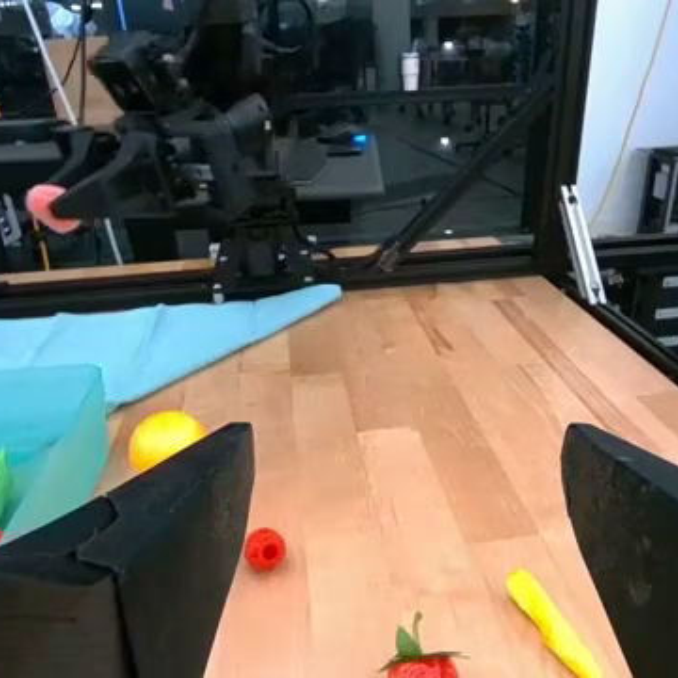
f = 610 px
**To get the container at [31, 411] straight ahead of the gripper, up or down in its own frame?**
For pointing at the container at [31, 411], the required vertical shift in the gripper's own frame is down.

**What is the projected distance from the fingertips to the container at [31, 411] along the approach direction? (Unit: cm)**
30.9 centimeters ahead.

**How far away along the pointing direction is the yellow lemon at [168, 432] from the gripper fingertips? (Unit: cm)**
26.7 centimeters.

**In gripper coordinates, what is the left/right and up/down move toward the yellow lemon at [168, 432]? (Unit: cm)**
Move the gripper 13.7 centimeters left and 13.9 centimeters down.

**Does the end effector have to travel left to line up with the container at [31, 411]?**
Yes

